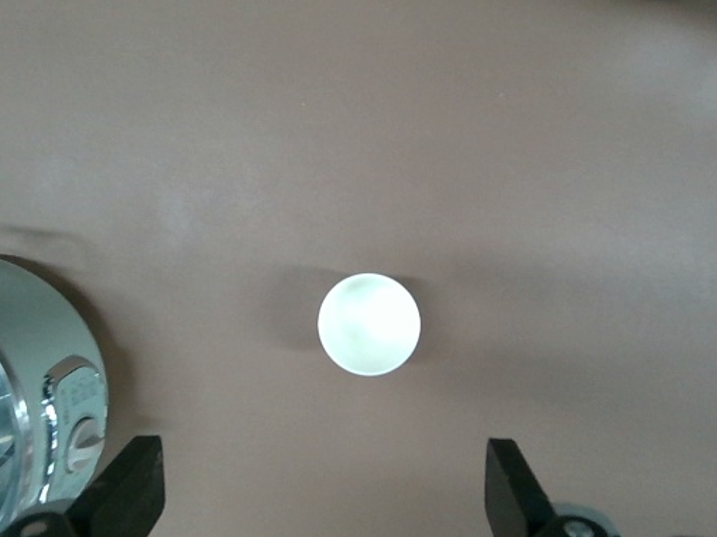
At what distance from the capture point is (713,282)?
0.501 meters

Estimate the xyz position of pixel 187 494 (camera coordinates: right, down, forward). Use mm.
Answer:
(-157, 207, 502)

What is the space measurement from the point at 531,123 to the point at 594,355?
0.724ft

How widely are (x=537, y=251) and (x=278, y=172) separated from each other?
0.243m

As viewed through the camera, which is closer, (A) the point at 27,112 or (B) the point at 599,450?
(A) the point at 27,112

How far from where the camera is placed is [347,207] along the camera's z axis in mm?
490

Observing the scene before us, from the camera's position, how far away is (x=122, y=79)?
1.567ft

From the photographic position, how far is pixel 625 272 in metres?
0.498

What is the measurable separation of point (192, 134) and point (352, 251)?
0.576ft

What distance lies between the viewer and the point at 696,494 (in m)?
0.512

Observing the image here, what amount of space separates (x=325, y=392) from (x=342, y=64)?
0.295 m

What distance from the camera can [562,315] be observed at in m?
0.499

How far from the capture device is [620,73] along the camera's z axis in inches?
19.19

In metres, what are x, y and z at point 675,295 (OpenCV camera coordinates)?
(0.292, 0.025, 0.501)

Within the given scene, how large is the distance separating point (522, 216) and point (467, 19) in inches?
7.20

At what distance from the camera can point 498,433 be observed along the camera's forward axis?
0.505 meters

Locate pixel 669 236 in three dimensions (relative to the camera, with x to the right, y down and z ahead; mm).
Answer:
(285, -30, 497)

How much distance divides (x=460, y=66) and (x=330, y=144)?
135 mm

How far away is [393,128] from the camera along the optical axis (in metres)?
0.486
